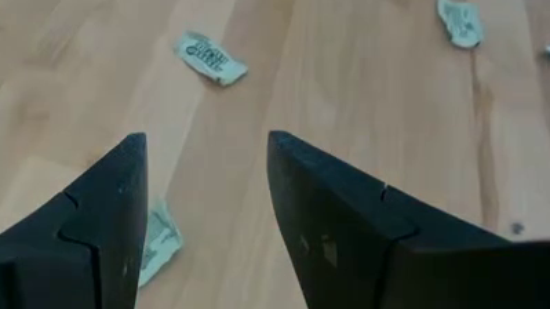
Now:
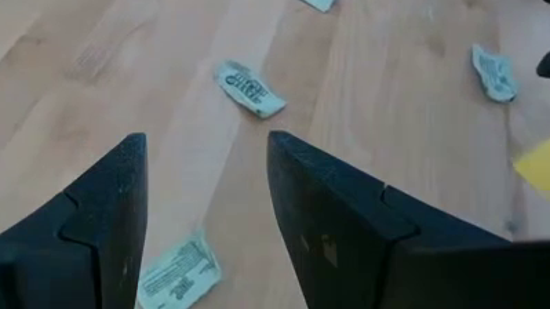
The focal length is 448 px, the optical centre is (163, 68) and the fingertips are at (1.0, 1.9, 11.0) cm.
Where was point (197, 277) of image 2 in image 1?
[160, 247]
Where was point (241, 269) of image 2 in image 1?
[203, 237]
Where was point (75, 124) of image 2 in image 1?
[36, 109]
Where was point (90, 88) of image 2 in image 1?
[50, 72]
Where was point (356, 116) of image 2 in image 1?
[320, 76]
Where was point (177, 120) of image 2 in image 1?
[138, 96]
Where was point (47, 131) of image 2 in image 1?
[8, 118]
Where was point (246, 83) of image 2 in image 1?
[206, 52]
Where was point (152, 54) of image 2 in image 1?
[112, 33]
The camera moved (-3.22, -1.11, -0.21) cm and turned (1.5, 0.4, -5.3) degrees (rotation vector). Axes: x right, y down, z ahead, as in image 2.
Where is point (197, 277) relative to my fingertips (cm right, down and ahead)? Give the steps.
Match in image 1: (160, 247)
Lens distortion: small
Without the rotation = (160, 247) rotated by (-1.5, -0.4, 5.3) degrees = (140, 260)
Shift in x = 140 - 197 = -57 px
Pixels from centre = 140 - 163 = -23 px
Depth = (focal length * move right - pixels from centre * move ahead) / shift = (448 * (-3.22) - (-23) * (-0.21)) / (-57) = (-1442.56 - 4.83) / (-57) = -1447.39 / (-57) = 25.4 cm
Right of the camera = (x - centre x) * depth / focal length = (197 - 163) * 25.4 / 448 = 1.9 cm
Down from the camera = (y - centre y) * depth / focal length = (277 - 68) * 25.4 / 448 = 11.8 cm
Offset = (right, down, depth) - fingertips = (1.9, 11.8, 25.4) - (1.0, 1.9, 11.0) = (0.9, 9.9, 14.4) cm
Is that point where the fingertips would close? no
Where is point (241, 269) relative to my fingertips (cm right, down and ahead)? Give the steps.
Match in image 1: (203, 237)
Lens distortion: small
Without the rotation = (203, 237) rotated by (-1.5, -0.4, 5.3) degrees = (184, 253)
Shift in x = 184 - 241 = -57 px
Pixels from centre = 184 - 163 = 21 px
Depth = (focal length * move right - pixels from centre * move ahead) / shift = (448 * (-3.22) - 21 * (-0.21)) / (-57) = (-1442.56 - (-4.41)) / (-57) = -1438.15 / (-57) = 25.2 cm
Right of the camera ≈ 4.5 cm
Down from the camera ≈ 11.5 cm
Offset = (right, down, depth) - fingertips = (4.5, 11.5, 25.2) - (1.0, 1.9, 11.0) = (3.5, 9.6, 14.2) cm
Is that point where the fingertips would close? no
